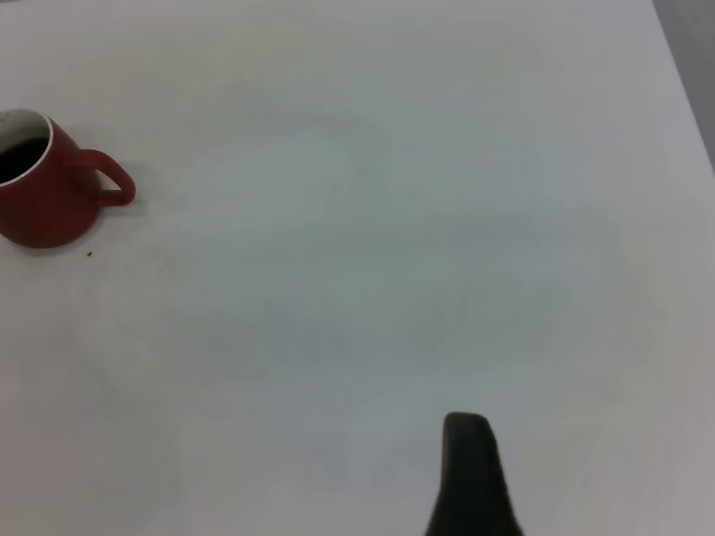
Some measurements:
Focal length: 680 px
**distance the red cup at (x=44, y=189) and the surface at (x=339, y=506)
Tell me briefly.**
Just about 32.3 cm.

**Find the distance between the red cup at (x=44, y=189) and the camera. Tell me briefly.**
About 52.3 cm.

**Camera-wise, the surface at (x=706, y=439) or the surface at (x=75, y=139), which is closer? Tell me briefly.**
It looks like the surface at (x=706, y=439) is nearer.

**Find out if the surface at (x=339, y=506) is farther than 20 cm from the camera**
yes

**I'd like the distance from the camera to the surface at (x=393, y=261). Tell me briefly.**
Estimated at 55.1 cm.

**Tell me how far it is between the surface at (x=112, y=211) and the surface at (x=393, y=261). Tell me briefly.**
Close to 25.0 cm.

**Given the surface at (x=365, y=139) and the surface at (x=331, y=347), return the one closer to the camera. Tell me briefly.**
The surface at (x=331, y=347) is the nearer one.

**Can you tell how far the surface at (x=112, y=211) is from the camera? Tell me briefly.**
Roughly 59.3 cm.

